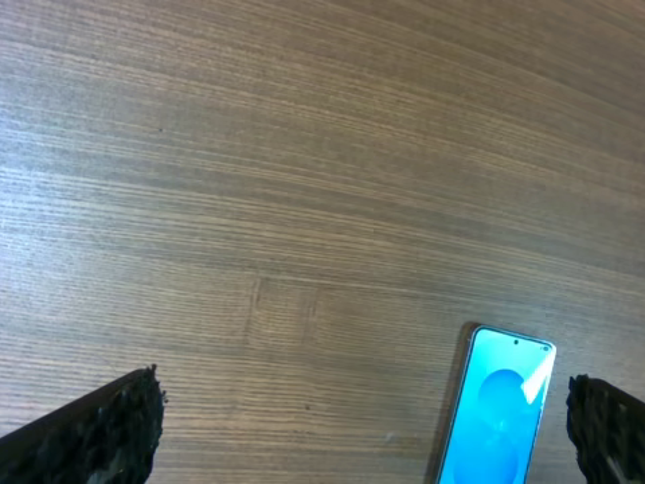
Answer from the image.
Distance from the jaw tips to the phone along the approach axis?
151 mm

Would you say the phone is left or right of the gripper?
right

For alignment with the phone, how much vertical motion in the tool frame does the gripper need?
180 mm down

